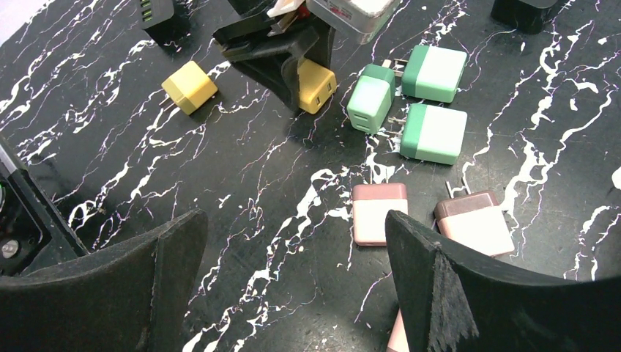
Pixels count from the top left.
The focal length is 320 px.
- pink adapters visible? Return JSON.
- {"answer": true}
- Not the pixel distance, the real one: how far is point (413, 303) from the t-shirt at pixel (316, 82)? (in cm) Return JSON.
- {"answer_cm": null}
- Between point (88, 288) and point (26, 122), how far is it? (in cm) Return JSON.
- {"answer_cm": 49.3}
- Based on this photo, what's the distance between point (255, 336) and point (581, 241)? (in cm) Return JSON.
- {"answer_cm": 25.5}
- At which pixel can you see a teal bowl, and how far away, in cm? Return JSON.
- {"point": null, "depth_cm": null}
